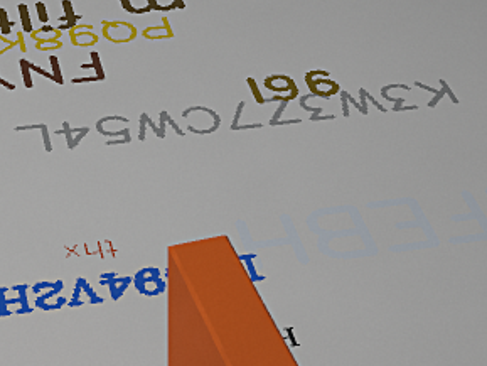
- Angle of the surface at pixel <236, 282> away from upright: 89°
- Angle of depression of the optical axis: 37°
